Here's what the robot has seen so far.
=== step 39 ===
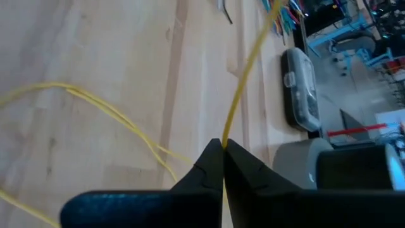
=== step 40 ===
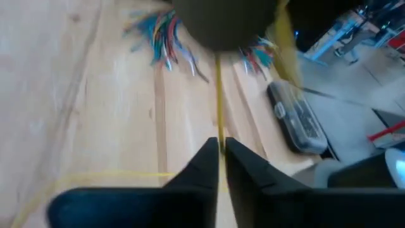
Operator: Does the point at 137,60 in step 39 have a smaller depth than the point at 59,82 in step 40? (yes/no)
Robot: Yes.
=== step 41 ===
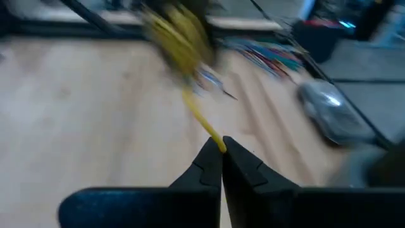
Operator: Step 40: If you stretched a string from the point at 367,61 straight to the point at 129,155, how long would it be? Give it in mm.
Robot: 4999
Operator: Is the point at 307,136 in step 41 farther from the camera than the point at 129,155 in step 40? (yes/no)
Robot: Yes.
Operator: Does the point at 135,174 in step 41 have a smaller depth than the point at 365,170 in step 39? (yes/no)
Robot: No.
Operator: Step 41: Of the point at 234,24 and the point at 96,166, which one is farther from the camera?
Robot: point at 234,24
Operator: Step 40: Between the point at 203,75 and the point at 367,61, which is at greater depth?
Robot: point at 367,61
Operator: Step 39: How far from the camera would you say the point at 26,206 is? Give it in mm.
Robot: 118
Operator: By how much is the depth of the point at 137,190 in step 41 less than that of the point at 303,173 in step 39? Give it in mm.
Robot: 216
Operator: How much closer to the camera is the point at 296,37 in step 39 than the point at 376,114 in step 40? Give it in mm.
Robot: 2299
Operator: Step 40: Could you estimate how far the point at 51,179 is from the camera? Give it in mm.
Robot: 180
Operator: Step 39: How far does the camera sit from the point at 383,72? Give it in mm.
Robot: 4024
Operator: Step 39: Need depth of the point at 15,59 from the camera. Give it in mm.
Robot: 132
